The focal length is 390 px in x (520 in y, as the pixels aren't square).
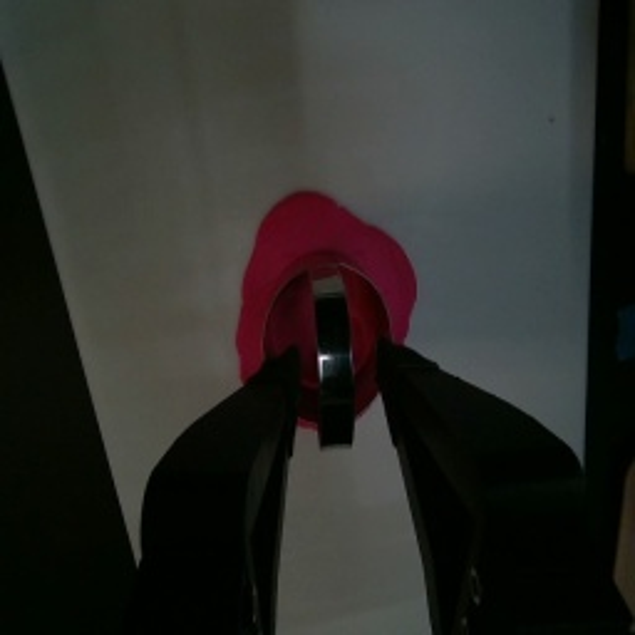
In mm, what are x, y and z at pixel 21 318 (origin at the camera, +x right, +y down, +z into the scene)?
(-140, 0, 182)

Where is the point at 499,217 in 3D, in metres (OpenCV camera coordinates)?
(0.091, -0.037, 0.192)

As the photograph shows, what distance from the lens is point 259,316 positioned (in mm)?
192

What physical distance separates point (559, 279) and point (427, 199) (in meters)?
0.081

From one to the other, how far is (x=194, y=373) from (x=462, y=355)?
0.459 feet

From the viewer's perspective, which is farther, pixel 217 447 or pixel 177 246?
pixel 177 246

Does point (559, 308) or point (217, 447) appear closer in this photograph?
point (217, 447)

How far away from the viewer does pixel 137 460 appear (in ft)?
0.666

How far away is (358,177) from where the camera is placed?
0.181 metres

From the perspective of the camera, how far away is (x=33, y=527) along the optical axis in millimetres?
207

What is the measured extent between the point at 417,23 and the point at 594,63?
0.086m

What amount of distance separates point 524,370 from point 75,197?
234 mm

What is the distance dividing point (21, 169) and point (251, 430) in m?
0.156

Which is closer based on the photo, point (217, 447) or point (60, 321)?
point (217, 447)

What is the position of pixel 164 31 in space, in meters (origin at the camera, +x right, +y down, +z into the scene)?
(-0.063, -0.090, 0.160)

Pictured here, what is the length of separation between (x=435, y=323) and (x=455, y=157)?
0.062m

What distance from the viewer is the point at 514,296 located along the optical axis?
0.664ft

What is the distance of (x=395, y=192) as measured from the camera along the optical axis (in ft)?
0.604

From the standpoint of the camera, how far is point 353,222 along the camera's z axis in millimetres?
186

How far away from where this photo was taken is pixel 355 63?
0.170 metres

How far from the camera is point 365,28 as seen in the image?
16.7 centimetres
